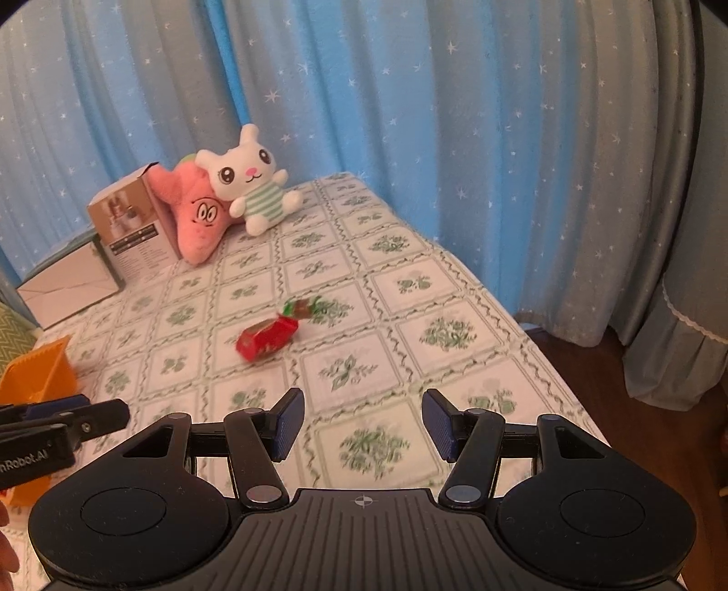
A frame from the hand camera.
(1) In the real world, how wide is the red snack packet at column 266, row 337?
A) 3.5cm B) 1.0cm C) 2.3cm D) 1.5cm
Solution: A
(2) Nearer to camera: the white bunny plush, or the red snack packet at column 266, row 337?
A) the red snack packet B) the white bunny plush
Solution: A
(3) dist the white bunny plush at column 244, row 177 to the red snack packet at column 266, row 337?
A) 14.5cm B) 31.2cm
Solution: B
